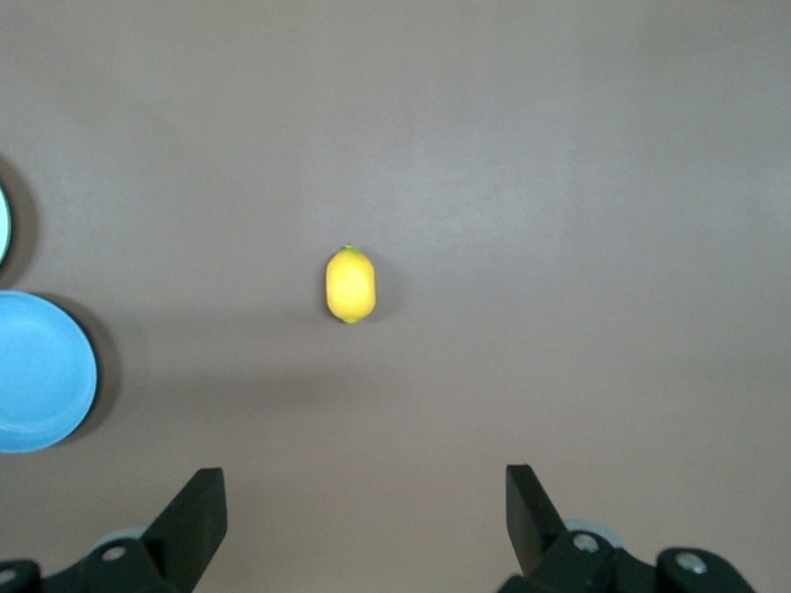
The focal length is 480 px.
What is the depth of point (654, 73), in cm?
59.0
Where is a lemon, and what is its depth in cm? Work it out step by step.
Location: (350, 271)
Edges: (351, 245), (351, 323)
Apparent size = 323 - 245 = 78 px
Physical size: about 9.2 cm
Distance = focal length * physical size / apparent size = 480 * 9.2 / 78 = 56.6 cm
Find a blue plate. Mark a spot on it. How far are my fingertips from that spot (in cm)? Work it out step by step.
Where the fingertips would meet: at (366, 472), depth: about 16.4 cm
Blue plate: at (47, 361), depth: about 58.5 cm
Ahead = object depth - fingertip depth = 58.5 - 16.4 = 42.1 cm
Right of the fingertips: about -42.2 cm
Down from the fingertips: about 1.8 cm
Distance = sqrt(ahead^2 + right^2 + down^2) = sqrt(42.1^2 + (-42.2)^2 + 1.8^2) = 59.6 cm
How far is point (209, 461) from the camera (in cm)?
61.5
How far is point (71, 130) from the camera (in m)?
0.568
